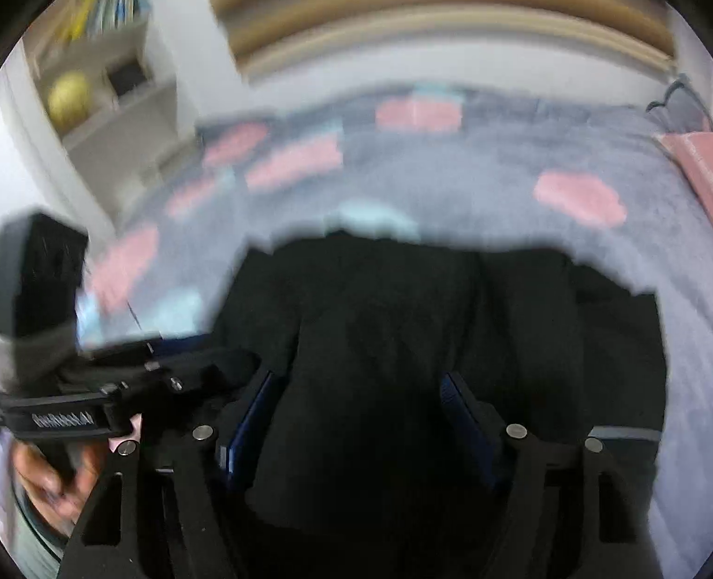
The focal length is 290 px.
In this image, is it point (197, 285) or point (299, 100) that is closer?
point (197, 285)

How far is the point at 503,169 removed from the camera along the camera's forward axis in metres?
0.385

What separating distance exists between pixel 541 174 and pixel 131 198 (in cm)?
122.8

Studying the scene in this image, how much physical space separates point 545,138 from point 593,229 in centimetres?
27.7

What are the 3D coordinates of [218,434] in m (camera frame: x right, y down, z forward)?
(-0.042, 0.043, 0.071)

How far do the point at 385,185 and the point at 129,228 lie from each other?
0.751 metres

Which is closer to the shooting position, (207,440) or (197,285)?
(207,440)

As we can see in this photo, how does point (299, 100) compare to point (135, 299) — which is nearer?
point (135, 299)

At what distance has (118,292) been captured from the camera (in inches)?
18.38

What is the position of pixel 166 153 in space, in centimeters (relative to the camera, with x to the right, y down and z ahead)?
(-72.4, -52.6, 82.3)

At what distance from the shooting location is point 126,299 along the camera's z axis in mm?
436

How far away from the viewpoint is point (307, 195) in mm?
454

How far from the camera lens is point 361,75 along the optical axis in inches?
26.65

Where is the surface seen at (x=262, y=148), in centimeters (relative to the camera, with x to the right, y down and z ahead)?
(-26.2, -39.4, 69.8)

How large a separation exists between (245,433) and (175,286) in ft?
1.378

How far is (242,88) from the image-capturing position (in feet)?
2.526

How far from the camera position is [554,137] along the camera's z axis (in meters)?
0.416

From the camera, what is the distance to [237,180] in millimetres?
585

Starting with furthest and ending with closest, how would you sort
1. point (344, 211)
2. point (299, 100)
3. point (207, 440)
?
1. point (299, 100)
2. point (344, 211)
3. point (207, 440)

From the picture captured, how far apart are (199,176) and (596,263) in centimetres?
94.7

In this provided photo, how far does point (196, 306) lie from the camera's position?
351mm

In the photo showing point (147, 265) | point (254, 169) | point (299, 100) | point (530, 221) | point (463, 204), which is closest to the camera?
point (530, 221)

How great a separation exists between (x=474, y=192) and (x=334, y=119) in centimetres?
49.1
